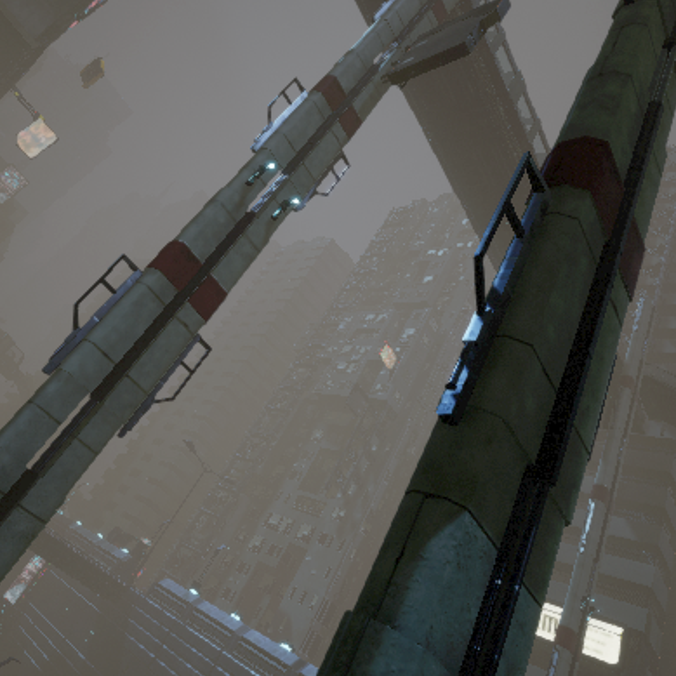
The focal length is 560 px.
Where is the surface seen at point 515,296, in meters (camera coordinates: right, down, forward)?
(1.89, -0.47, 6.17)

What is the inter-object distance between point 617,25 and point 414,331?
6319 cm

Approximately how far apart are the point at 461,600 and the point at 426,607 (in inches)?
18.0

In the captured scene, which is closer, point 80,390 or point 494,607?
point 494,607

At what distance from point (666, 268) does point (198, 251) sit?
5539cm

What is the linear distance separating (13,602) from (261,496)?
28470 mm

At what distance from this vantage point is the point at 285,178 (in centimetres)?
1725

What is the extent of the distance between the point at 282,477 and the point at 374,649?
68.9 metres

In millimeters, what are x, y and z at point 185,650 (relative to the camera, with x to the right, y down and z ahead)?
(-11393, 22817, 41754)

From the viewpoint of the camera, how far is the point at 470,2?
93.0ft

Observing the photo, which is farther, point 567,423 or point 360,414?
point 360,414

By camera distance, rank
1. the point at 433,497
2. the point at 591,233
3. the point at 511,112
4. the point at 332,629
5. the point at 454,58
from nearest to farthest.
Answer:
the point at 433,497, the point at 591,233, the point at 454,58, the point at 511,112, the point at 332,629

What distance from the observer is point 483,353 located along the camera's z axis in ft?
18.6

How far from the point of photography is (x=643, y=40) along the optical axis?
918 cm

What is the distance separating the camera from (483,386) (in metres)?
5.51

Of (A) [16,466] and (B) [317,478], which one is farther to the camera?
(B) [317,478]

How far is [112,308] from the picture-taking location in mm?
13537

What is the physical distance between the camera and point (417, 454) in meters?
70.4

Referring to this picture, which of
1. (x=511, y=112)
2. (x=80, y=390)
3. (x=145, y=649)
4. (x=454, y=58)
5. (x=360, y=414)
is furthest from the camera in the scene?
(x=360, y=414)

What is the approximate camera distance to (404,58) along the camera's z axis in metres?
20.8

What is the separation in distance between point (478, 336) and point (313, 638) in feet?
189

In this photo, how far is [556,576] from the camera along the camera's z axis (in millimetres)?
45523

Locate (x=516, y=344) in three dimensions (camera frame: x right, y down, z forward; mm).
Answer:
(1778, 49, 5772)
